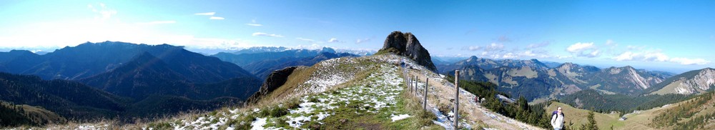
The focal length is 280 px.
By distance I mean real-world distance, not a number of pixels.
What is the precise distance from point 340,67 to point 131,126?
45774 mm

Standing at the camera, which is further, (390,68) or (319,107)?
(390,68)

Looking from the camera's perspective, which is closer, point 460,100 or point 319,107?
point 319,107

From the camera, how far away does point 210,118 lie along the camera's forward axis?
628 inches

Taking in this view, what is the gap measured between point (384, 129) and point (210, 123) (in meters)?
9.20

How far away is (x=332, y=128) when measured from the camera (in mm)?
13727

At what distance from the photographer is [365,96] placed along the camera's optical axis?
78.9 feet

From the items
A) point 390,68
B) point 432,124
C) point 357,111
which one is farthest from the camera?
point 390,68

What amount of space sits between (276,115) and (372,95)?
10.5 m

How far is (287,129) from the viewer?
43.5ft

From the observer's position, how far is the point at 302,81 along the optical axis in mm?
52281

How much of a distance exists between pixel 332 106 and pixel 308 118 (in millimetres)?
3653

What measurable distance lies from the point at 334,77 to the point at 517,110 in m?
48.5

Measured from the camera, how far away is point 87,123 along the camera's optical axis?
18.2 meters

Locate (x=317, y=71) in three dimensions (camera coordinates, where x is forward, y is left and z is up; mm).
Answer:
(56094, 8019, -1206)

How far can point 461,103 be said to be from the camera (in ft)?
72.4

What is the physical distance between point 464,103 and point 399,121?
35.9 feet

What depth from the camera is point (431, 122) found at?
1266cm

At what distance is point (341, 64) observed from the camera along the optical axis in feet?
207

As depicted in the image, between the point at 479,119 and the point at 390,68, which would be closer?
the point at 479,119

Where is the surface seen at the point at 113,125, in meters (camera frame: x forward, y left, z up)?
(16.11, 13.92, -3.44)

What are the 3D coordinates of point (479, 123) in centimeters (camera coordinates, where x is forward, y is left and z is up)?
(1471, -635, -303)

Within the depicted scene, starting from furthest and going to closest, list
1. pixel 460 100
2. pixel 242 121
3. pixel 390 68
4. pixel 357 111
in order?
pixel 390 68, pixel 460 100, pixel 357 111, pixel 242 121
